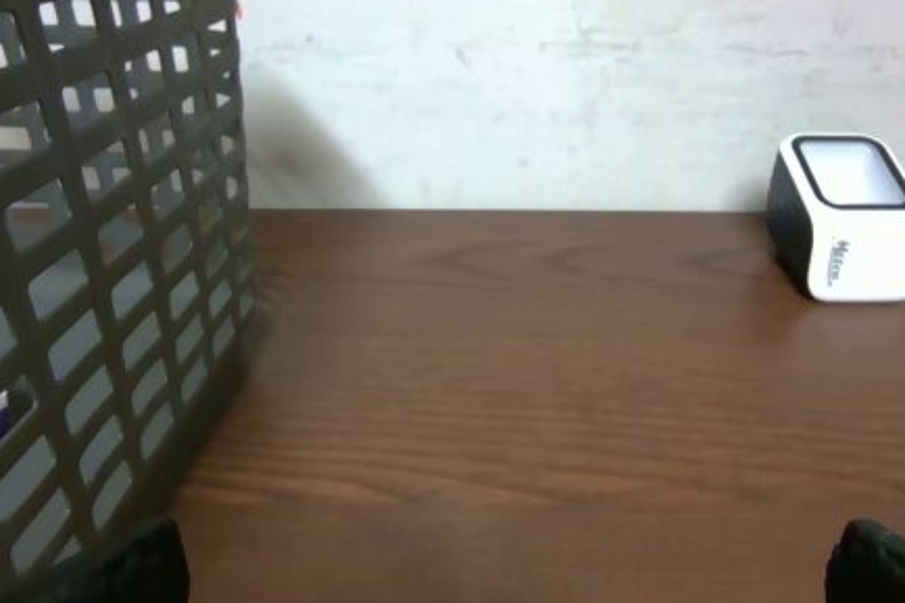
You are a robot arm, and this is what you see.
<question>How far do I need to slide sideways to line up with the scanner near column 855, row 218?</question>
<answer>Right by 23.9cm</answer>
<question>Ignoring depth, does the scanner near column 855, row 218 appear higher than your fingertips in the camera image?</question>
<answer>Yes</answer>
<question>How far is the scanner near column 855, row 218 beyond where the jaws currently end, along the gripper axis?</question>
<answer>36.8cm</answer>
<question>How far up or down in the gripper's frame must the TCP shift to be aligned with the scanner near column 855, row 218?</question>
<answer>Down by 6.7cm</answer>
